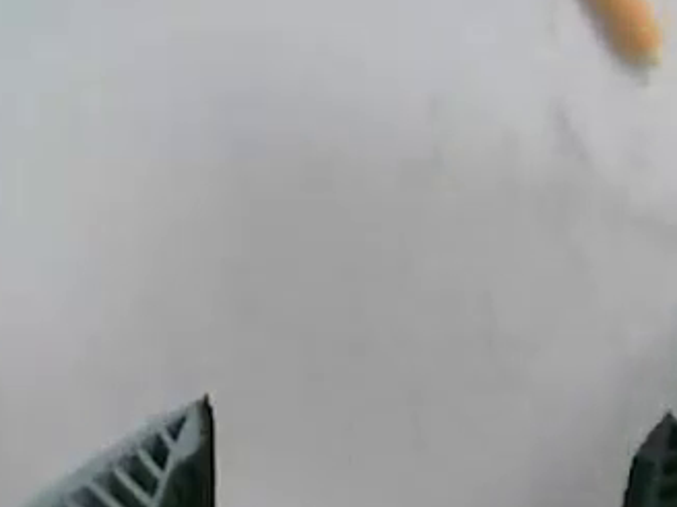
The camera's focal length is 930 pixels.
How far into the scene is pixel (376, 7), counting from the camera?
0.325m
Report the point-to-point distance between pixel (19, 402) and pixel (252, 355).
0.077m
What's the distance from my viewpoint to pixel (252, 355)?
0.287m
